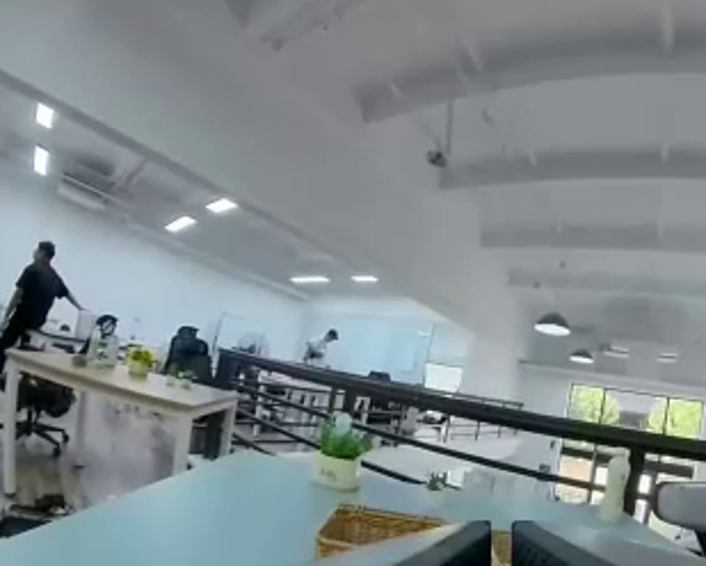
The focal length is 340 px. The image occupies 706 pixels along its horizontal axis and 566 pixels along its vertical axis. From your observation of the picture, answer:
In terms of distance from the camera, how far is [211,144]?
8.907ft

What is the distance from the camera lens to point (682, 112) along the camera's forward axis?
202.2cm

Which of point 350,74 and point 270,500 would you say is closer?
point 270,500

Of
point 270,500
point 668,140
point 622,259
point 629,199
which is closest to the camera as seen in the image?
point 270,500

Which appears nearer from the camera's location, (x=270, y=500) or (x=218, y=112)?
(x=270, y=500)

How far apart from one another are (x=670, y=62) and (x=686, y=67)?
11.9 cm

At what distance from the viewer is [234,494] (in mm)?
683

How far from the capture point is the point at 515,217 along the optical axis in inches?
180.50

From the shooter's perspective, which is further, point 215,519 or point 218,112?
point 218,112

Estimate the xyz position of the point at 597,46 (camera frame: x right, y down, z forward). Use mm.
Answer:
(1576, -1893, 1973)

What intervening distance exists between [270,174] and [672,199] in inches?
162.77

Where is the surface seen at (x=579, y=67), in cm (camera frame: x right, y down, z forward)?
(149.5, -173.7, 209.6)

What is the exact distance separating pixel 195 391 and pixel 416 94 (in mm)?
2931

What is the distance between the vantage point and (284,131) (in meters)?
3.130

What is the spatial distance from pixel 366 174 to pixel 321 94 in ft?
3.018

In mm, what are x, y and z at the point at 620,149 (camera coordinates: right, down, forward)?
(2529, -1534, 2786)

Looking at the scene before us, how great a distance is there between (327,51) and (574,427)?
11.249ft

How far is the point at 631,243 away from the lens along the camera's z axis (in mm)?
3630

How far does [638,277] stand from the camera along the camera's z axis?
4.058m

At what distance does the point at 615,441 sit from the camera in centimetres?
83.9

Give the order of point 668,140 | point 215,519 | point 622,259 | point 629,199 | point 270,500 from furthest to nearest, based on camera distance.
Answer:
point 622,259 > point 629,199 > point 668,140 > point 270,500 > point 215,519

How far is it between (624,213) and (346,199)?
3342 mm

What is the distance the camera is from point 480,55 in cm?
257.3
